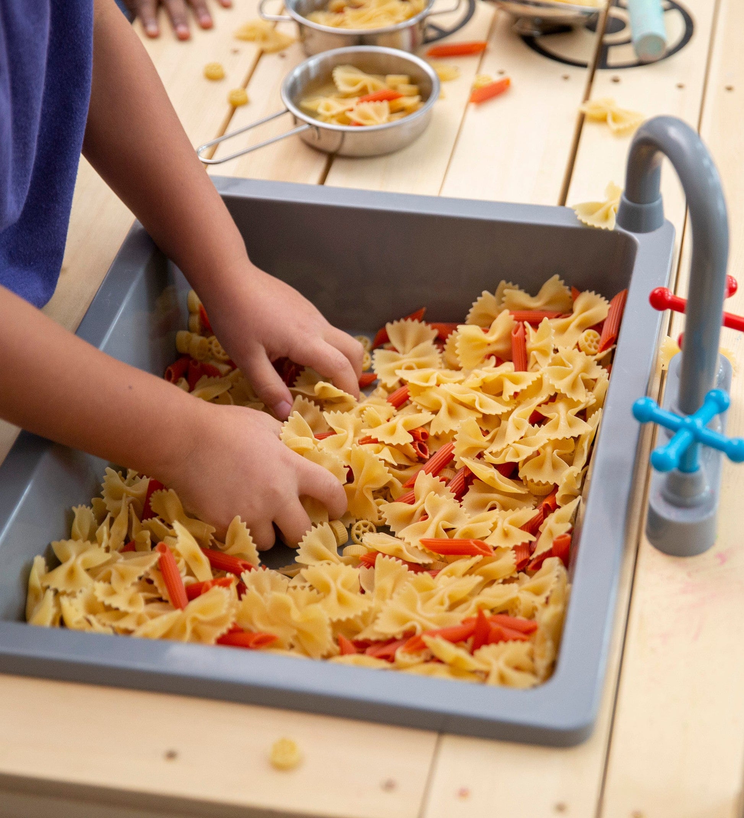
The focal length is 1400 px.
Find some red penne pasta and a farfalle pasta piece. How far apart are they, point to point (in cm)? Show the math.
Red penne pasta: at (457, 547), depth ≈ 79.8 cm
Farfalle pasta piece: at (366, 484), depth ≈ 86.0 cm
Difference across the image ≈ 6.1 cm
Depth difference = 86.0 - 79.8 = 6.2 cm
Total distance = sqrt(difference across the image^2 + depth difference^2) = sqrt(6.1^2 + 6.2^2) = 8.7 cm
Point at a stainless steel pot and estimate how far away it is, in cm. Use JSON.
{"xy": [345, 132], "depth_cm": 100.5}
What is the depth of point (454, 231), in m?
0.94
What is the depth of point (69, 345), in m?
0.76
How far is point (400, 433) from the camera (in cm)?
87.9
